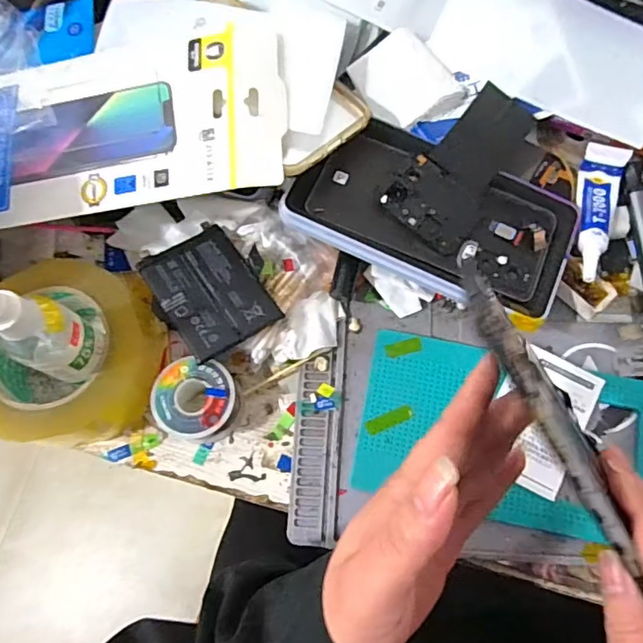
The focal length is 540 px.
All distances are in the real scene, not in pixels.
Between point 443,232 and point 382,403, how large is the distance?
0.397ft

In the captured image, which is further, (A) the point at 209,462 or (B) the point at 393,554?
(A) the point at 209,462

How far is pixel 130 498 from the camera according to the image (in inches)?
38.94

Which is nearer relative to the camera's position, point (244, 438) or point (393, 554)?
point (393, 554)

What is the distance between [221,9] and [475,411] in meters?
0.322

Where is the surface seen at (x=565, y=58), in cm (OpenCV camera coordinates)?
(17.4, -18.4, 38.5)

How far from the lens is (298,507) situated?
351 mm

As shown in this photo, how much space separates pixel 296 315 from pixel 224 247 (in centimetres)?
7.0

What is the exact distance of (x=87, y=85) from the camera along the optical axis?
15.18 inches

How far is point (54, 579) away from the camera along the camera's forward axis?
107.6 cm

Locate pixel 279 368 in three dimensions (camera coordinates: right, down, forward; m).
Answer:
(-0.028, 0.035, 0.382)

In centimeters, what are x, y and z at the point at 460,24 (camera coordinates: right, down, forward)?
(10.2, -21.1, 39.6)

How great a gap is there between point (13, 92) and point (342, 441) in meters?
0.332

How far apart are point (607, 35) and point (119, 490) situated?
0.975 metres

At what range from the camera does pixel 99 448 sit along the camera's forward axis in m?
0.379

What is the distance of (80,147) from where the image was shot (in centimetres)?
37.2

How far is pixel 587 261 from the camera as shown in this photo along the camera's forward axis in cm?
35.8

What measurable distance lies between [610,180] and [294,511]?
321 millimetres

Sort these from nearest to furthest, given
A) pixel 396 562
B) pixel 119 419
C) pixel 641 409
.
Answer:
pixel 396 562
pixel 641 409
pixel 119 419

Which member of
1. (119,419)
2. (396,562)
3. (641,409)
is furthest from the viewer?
(119,419)

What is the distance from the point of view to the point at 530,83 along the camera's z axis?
38.7 cm

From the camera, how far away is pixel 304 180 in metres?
0.366

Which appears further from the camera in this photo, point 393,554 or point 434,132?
point 434,132
